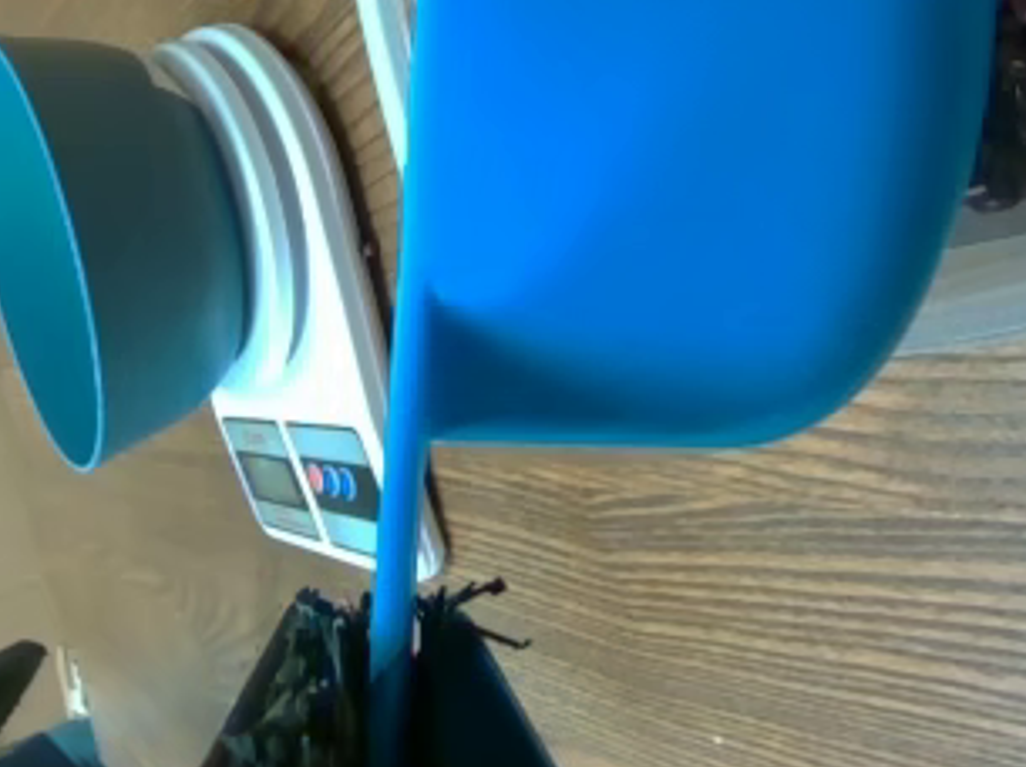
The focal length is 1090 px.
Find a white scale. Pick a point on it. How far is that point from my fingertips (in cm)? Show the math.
Where the fingertips would meet: pixel (405, 661), depth ≈ 9.5 cm
White scale: pixel (301, 398), depth ≈ 42.3 cm
Ahead = object depth - fingertip depth = 42.3 - 9.5 = 32.8 cm
Right of the fingertips ≈ -4.1 cm
Down from the fingertips ≈ 1.9 cm
Straight-line distance = √(ahead² + right² + down²) = √(32.8² + (-4.1)² + 1.9²) = 33.1 cm
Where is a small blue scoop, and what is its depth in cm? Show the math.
Position in the image: (704, 52)
Edges: (409, 154), (959, 193)
Size in pixels = √((959 - 409)² + (193 - 154)²) = 551 px
True size ≈ 4.5 cm
Depth = focal length · true size / size in pixels = 1090 · 4.5 / 551 = 8.9 cm
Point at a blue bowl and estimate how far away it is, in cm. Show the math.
Position in the image: (99, 186)
Edges: (59, 43), (161, 430)
Size in pixels = √((161 - 59)² + (430 - 43)²) = 400 px
True size ≈ 13.7 cm
Depth = focal length · true size / size in pixels = 1090 · 13.7 / 400 = 37.3 cm
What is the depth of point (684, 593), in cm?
29.0
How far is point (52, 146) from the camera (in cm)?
33.8
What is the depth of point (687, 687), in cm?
29.7
